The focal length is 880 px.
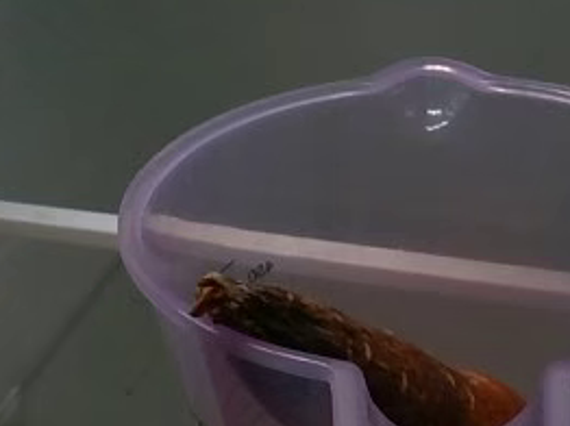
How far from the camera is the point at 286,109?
151mm

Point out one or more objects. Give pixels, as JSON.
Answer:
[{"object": "translucent purple measuring cup", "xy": [447, 348]}]

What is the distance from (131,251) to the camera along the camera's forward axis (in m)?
0.125

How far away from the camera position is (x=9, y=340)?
464 mm

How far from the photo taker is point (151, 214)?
5.32 inches

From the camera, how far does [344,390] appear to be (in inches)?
3.72

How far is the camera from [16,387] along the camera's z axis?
47.1 cm

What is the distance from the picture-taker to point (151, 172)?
139 millimetres
